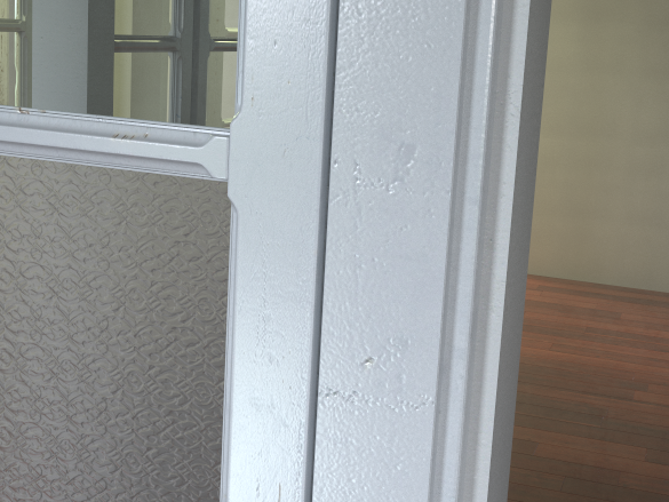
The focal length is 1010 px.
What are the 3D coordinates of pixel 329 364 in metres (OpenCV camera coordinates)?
(0.00, 0.09, 0.78)

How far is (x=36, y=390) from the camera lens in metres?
0.92

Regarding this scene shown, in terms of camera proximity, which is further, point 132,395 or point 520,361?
point 520,361

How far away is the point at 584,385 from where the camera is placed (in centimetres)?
500

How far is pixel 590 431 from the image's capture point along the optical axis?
443 cm

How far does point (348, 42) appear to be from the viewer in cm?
73

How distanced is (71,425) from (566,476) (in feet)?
11.0

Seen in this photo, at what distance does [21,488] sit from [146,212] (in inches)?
11.5

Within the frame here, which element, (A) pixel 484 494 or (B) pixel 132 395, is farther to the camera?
(B) pixel 132 395

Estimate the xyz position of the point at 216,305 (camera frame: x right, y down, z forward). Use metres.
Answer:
(-0.09, 0.04, 0.84)

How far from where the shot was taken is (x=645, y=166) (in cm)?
680

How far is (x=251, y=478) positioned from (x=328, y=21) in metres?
0.37

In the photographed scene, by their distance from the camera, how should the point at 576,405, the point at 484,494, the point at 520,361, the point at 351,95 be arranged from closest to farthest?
the point at 351,95, the point at 484,494, the point at 576,405, the point at 520,361

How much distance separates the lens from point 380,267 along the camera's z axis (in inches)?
29.6

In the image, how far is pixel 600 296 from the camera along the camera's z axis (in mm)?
6715

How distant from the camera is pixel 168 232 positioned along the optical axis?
0.84 meters

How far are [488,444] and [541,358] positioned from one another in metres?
4.73

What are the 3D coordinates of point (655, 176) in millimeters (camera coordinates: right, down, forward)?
(2208, -509, 6788)

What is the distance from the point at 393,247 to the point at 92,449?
347mm

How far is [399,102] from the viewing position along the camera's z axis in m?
0.72

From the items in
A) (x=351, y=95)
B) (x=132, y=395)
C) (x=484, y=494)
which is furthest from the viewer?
(x=132, y=395)

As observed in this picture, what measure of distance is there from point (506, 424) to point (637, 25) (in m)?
6.33

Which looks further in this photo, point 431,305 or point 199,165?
point 199,165
